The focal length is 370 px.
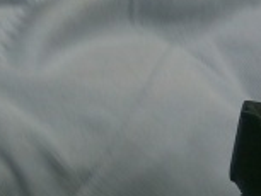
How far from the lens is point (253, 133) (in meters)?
0.097

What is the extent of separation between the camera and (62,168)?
4.95 inches

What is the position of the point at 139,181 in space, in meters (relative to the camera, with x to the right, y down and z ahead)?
(0.003, 0.030, 0.136)

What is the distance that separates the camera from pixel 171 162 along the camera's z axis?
0.146 metres

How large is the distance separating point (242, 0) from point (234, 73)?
0.049 m

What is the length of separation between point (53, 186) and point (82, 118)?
1.19 inches

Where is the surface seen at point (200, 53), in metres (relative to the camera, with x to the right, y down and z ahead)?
(0.036, -0.023, 0.207)

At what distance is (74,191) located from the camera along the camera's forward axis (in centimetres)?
12.4

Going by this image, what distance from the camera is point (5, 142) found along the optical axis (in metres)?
0.122

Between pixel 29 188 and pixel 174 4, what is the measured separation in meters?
0.131

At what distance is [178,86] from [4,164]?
0.088m

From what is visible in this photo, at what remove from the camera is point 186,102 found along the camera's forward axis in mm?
170

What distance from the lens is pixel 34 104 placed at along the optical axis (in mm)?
141

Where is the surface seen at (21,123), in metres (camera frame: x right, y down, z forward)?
(-0.039, 0.009, 0.129)

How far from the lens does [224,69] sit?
21.1cm

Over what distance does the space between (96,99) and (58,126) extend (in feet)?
0.069

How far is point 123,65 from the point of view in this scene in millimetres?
172
